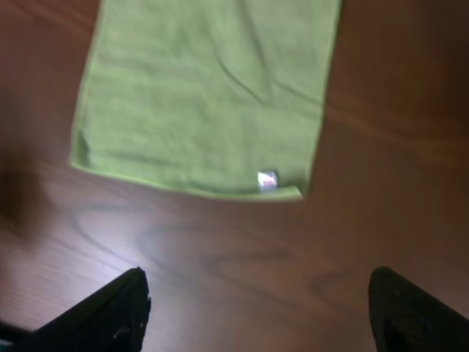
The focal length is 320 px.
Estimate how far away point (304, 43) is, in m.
0.410
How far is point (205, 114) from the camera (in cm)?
40.6
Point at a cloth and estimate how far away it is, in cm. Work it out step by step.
Pixel: (199, 113)
Edge pixels: (86, 69), (323, 106)
Apparent size = sqrt((323 - 86)**2 + (106 - 69)**2) = 240 px
True size ~ 30.5 cm
Distance = focal length * true size / apparent size = 320 * 30.5 / 240 = 40.7 cm
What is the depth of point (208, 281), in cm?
41.6
